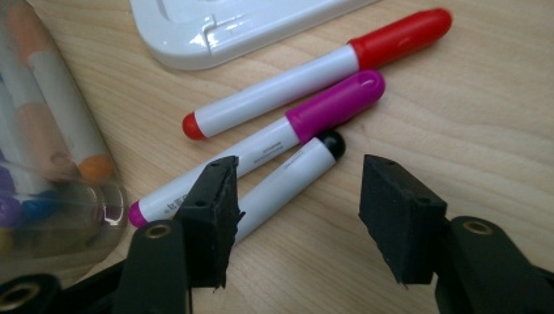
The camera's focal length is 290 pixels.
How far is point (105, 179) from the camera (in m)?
0.145
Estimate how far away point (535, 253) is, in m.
0.113
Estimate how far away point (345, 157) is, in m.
0.136
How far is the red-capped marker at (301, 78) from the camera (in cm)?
13.6
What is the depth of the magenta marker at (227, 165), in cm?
13.4
